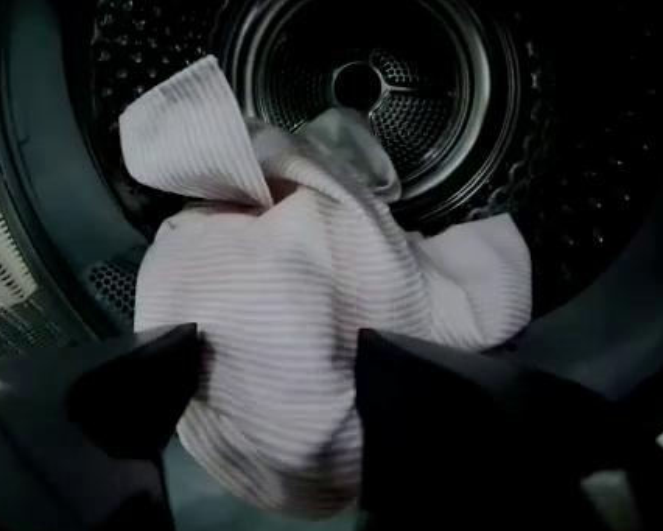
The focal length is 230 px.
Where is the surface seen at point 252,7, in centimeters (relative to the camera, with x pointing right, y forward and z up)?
(-10.8, 23.3, 42.6)

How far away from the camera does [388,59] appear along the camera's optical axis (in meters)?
0.320

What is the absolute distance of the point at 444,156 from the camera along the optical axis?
14.90 inches

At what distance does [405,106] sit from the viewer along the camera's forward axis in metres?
0.360

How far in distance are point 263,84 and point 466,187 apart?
41.4cm

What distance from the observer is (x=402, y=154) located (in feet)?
1.318

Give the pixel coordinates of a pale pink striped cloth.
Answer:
(298, 277)

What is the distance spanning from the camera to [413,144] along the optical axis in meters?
0.388

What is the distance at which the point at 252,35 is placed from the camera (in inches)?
10.84

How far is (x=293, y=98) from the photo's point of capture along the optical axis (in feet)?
1.206

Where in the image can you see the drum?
[360,81]

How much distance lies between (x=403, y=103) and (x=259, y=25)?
0.295m

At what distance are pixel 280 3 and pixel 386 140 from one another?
0.311m

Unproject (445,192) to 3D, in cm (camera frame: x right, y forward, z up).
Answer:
(20.8, 40.2, 12.2)

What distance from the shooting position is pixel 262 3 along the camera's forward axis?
0.233 metres
